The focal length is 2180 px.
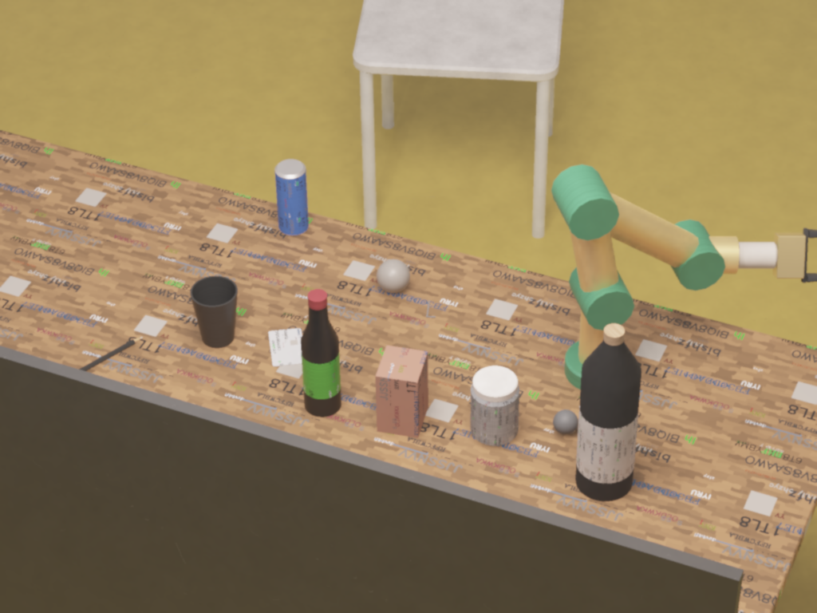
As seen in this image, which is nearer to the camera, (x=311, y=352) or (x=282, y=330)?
(x=311, y=352)

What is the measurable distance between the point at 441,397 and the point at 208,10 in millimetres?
2371

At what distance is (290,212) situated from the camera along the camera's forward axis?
3765 millimetres

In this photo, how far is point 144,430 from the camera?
2.957 metres

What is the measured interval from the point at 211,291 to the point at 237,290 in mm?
62

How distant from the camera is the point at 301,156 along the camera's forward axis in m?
5.145

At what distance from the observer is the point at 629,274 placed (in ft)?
15.783

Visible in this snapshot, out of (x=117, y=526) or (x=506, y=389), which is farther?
(x=506, y=389)

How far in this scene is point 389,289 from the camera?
12.013ft

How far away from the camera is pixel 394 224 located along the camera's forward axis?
194.93 inches

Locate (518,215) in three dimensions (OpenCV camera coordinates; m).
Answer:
(0.250, -0.208, 4.972)

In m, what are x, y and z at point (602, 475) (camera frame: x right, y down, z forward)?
(0.292, 0.254, 3.283)

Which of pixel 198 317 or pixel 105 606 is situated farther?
pixel 198 317

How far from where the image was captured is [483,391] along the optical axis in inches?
131.70

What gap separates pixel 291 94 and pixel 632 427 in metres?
2.294

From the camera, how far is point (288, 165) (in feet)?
12.258

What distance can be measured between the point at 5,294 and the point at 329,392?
636 mm
